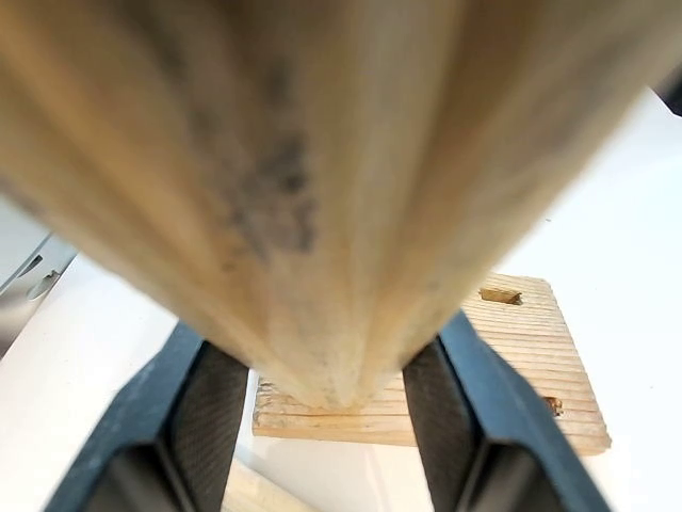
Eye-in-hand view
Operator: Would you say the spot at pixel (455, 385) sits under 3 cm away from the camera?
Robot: Nope
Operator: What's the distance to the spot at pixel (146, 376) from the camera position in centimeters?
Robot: 6 cm
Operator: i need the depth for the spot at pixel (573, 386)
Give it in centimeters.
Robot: 14 cm
